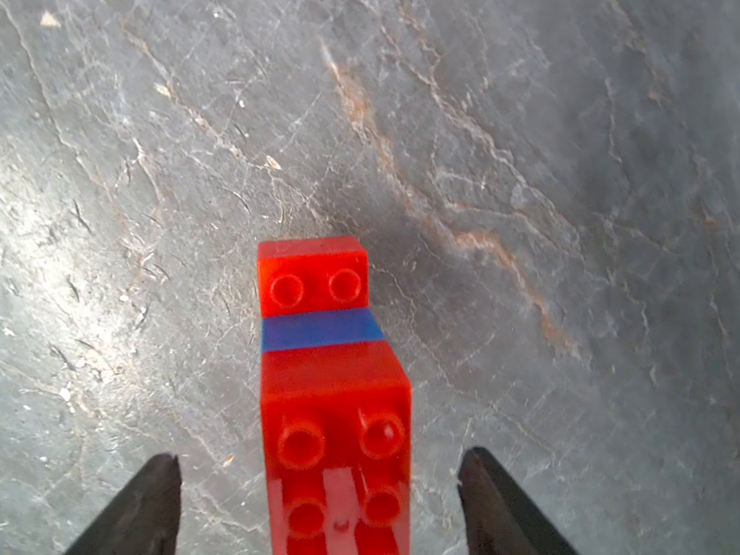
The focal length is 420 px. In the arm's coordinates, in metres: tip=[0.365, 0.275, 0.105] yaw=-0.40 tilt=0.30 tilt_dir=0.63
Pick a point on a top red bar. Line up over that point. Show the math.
Top red bar: at (338, 473)
Spot straight below the gripper: (321, 490)
Gap right in the picture ≈ 0.003 m
Gap up in the picture ≈ 0.009 m
Picture right, in the arm's axes = (cos(yaw), sin(yaw)) = (cos(-0.40), sin(-0.40)) = (0.921, -0.389)
Picture up, in the arm's axes = (-sin(yaw), cos(yaw)) = (0.389, 0.921)
Move = gap right · picture right + gap up · picture up = 0.003 · (0.921, -0.389) + 0.009 · (0.389, 0.921) = (0.006, 0.007) m
Target = tip + move = (0.365, 0.275) + (0.006, 0.007) = (0.371, 0.282) m
Distance to move = √(0.006² + 0.007²) = 0.009 m
Lined up before the move (within 0.02 m)? 0.009 < 0.02, so yes
